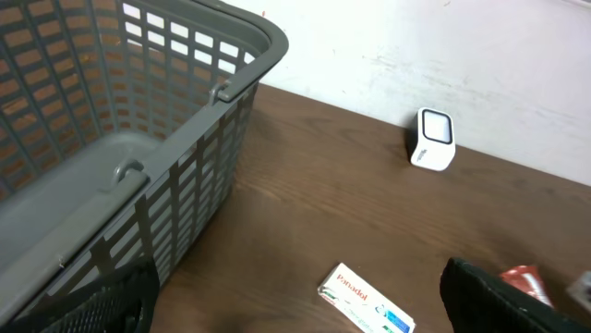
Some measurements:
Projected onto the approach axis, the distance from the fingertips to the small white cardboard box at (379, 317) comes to 19 centimeters.
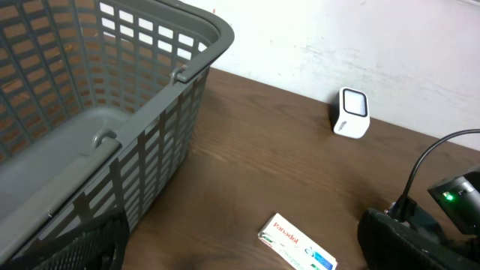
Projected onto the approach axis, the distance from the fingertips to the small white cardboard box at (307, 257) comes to 19 centimeters.
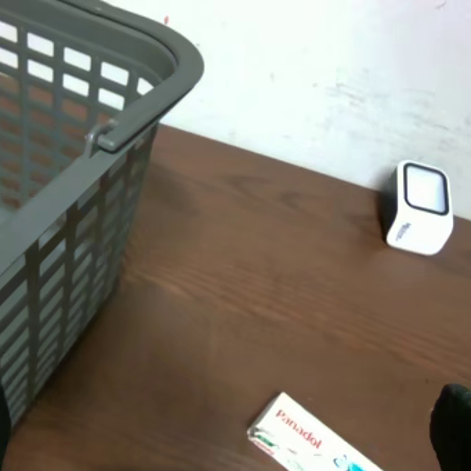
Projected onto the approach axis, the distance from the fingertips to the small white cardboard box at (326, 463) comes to 20 centimeters.
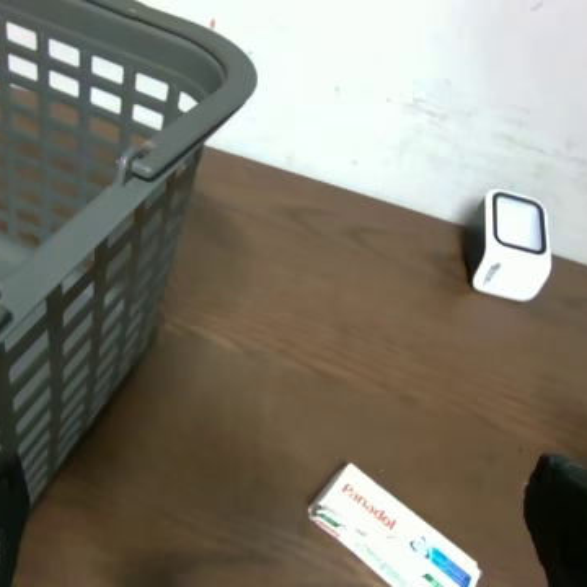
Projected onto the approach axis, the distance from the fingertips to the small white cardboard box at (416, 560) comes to 19 centimeters.
